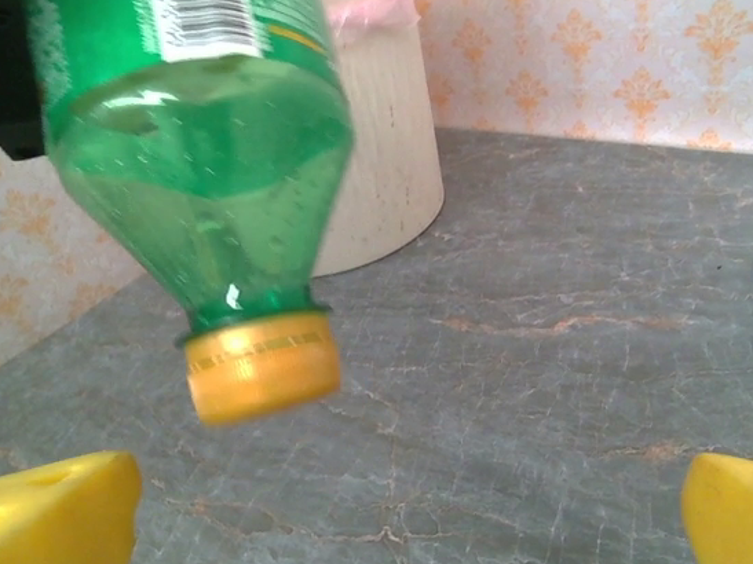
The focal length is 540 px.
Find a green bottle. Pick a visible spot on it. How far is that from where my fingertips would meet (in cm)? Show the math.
Where the fingertips would meet: pixel (413, 479), depth: about 9.3 cm
Green bottle: pixel (193, 117), depth: about 9.7 cm
Ahead = object depth - fingertip depth = 9.7 - 9.3 = 0.4 cm
Right of the fingertips: about -4.0 cm
Down from the fingertips: about -6.4 cm
Total distance = sqrt(ahead^2 + right^2 + down^2) = sqrt(0.4^2 + (-4.0)^2 + (-6.4)^2) = 7.6 cm
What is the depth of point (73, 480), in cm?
7.8
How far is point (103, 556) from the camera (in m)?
0.08
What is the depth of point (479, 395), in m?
0.34
